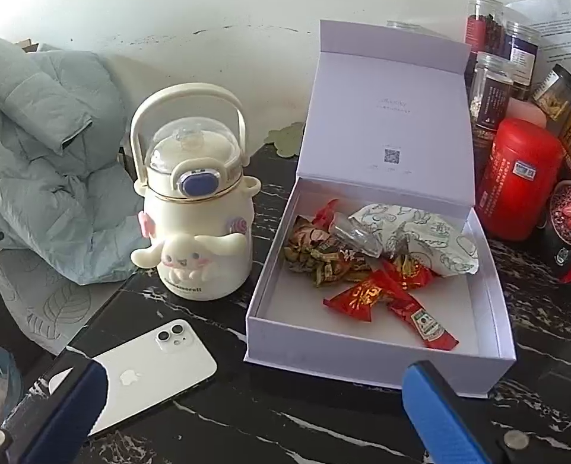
Which sits further from the lens, the pale green jacket near x=31, y=152 or the lilac box near x=357, y=366? Answer in a sentence.
It's the pale green jacket.
Which sits further from the lens, the red canister near x=520, y=182 or the cream cartoon bottle near x=197, y=229? Answer in a sentence.
It's the red canister.
Which sits further from the lens, the white patterned pouch near x=428, y=241 or the white phone near x=149, y=378? Answer in a sentence.
It's the white patterned pouch.
Which sits further from the lens, the ketchup sachet near x=425, y=327 or the spot at x=163, y=171? Answer in a sentence.
It's the ketchup sachet near x=425, y=327.
